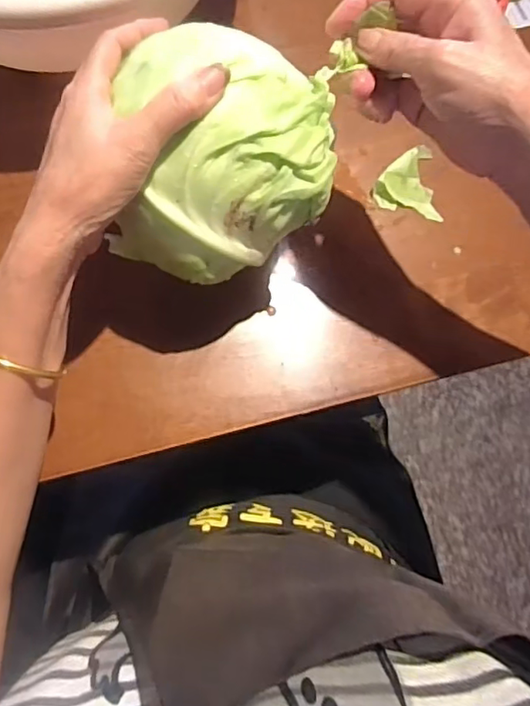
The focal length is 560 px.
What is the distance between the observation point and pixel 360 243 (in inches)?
16.78

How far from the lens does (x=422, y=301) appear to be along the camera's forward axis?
0.425m

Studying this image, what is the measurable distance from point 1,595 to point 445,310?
0.335 m

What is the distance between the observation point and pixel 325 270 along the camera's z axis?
42.1 centimetres

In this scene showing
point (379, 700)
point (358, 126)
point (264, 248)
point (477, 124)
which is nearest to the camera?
point (379, 700)

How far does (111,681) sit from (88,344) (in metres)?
0.194

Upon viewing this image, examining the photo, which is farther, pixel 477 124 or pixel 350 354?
pixel 350 354

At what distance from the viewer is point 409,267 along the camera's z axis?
42.8cm

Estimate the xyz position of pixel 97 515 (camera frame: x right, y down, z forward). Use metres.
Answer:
(-0.173, 0.157, 0.581)

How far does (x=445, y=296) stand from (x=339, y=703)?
270 millimetres

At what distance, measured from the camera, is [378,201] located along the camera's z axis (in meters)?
0.432

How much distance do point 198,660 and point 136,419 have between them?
5.85 inches

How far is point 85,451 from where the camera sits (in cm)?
36.5

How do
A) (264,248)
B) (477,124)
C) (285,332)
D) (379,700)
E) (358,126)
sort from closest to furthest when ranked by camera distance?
(379,700)
(477,124)
(264,248)
(285,332)
(358,126)

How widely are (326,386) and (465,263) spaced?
0.142m

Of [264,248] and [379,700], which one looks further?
[264,248]

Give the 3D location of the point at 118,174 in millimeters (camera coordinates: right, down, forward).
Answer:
(-71, -88, 254)

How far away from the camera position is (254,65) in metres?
0.274

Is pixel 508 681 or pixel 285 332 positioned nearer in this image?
pixel 508 681

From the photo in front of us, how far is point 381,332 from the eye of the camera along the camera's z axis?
1.375ft

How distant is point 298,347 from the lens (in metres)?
0.404

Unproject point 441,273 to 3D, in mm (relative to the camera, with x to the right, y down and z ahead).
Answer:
(124, -64, 430)

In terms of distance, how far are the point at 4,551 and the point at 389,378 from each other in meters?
0.263
